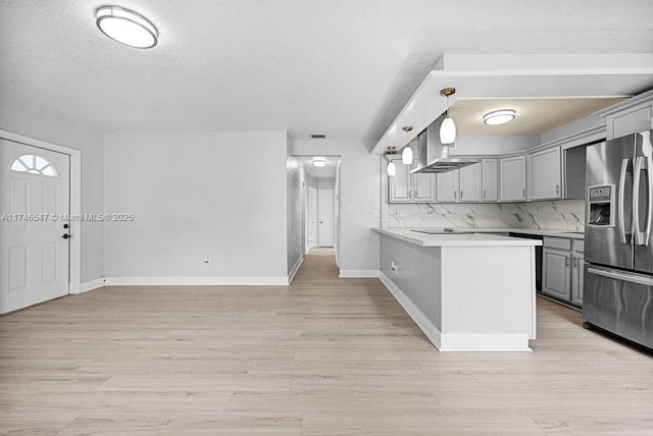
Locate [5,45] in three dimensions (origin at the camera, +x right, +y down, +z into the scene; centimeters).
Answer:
(-250, -135, 239)

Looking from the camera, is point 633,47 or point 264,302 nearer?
point 633,47

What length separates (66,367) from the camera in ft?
7.13

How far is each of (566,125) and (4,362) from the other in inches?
270

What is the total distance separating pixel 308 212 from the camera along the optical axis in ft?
35.0

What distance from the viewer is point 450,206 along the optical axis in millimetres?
5469

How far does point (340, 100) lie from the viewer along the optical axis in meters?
3.54

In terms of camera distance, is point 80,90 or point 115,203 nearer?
point 80,90

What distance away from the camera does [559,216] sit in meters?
4.62

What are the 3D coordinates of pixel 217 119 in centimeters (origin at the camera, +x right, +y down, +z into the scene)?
(-152, -137, 429)

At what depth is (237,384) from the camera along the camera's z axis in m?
1.95

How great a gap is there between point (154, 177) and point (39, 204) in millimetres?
1445

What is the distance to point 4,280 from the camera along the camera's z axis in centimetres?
343

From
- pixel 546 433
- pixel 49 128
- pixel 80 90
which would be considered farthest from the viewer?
pixel 49 128

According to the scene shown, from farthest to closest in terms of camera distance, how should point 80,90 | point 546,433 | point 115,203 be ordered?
point 115,203 → point 80,90 → point 546,433

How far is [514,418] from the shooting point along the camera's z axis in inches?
63.7

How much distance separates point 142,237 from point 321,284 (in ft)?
9.74

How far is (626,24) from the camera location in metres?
2.13

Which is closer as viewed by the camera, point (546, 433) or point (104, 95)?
point (546, 433)

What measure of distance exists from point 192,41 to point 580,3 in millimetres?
2653

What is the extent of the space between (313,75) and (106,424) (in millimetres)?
2935

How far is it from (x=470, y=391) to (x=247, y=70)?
120 inches

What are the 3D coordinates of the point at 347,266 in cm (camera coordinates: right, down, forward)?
(37, 86, 546)
